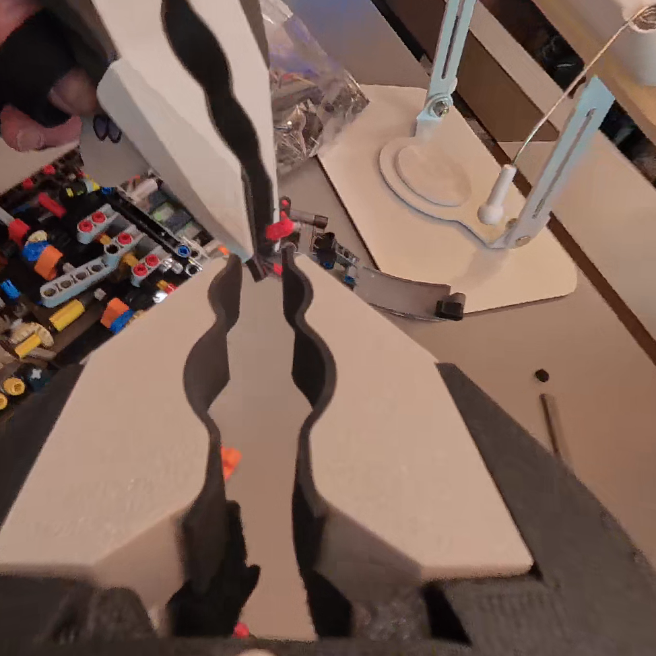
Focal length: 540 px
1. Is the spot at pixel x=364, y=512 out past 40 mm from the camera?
Yes.
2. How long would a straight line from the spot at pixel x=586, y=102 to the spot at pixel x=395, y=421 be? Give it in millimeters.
Approx. 259 mm.
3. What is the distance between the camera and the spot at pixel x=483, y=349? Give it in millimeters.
Approx. 347 mm.
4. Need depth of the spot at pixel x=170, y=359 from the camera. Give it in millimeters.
Approx. 92 mm.
